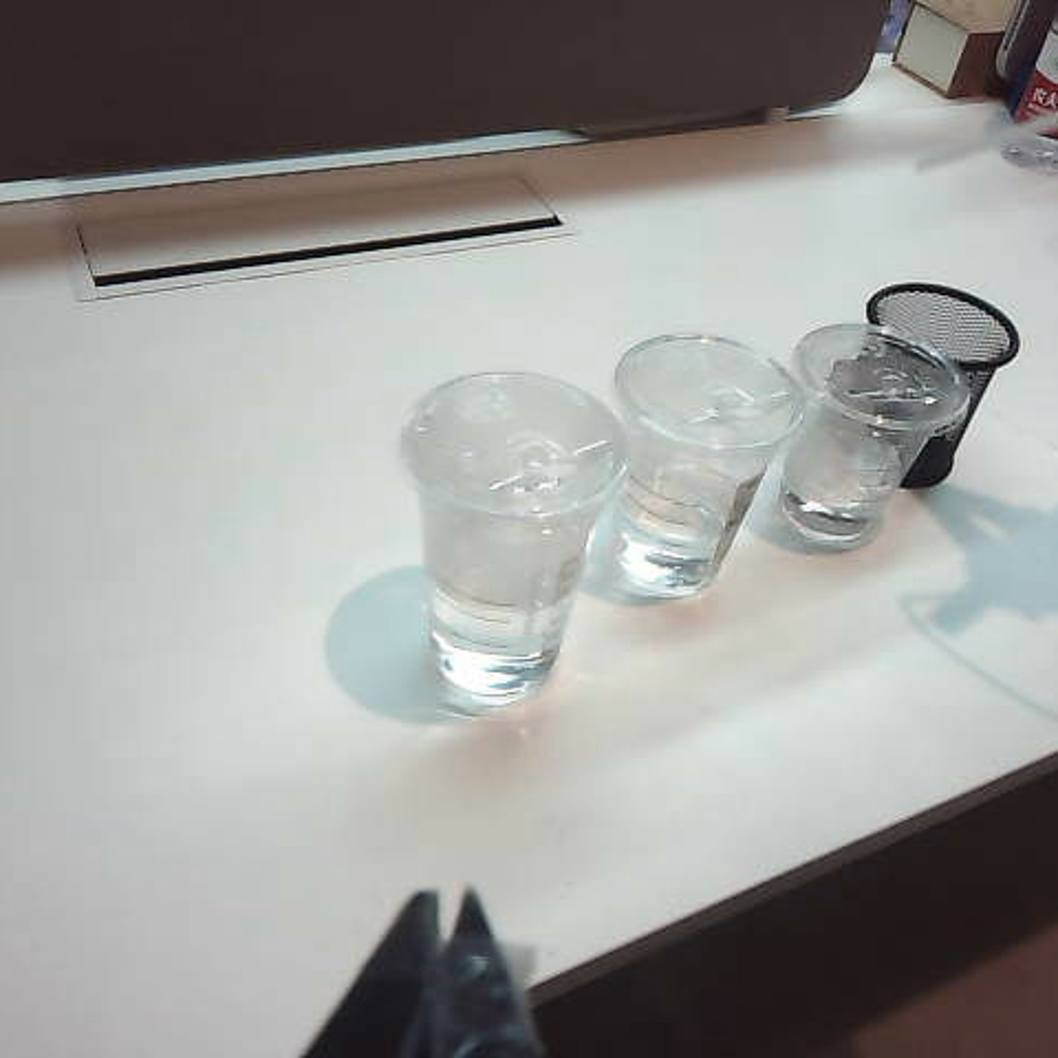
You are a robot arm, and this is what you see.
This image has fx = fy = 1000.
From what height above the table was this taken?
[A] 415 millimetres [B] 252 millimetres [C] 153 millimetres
A
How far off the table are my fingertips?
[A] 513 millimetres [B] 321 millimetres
B
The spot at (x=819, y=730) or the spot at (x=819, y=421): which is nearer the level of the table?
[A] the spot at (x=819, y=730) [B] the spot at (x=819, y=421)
A
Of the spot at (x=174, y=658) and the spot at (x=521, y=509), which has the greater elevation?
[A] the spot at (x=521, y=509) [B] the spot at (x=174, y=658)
A
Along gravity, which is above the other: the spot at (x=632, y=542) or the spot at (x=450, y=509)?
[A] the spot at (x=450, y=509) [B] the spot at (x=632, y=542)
A
